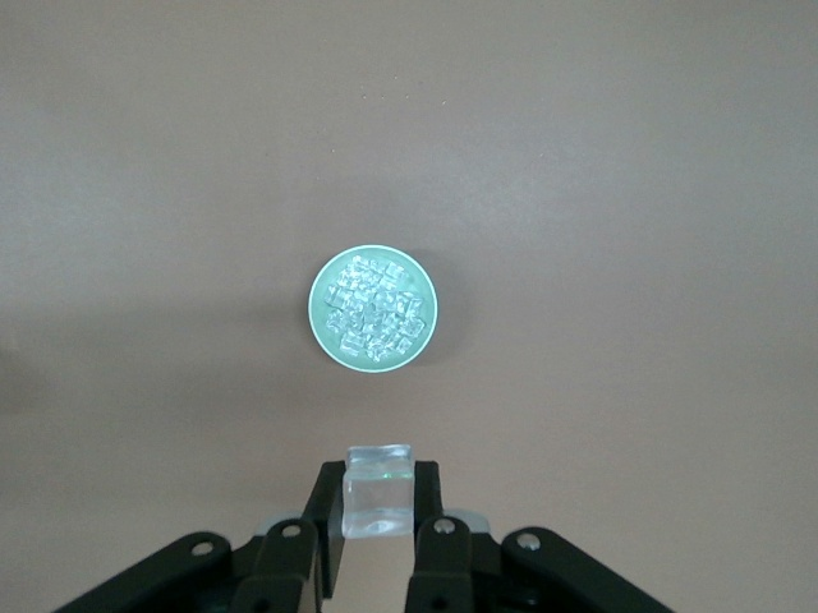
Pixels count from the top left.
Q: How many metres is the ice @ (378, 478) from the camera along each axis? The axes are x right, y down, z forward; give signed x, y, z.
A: (-0.009, 0.048, 0.140)
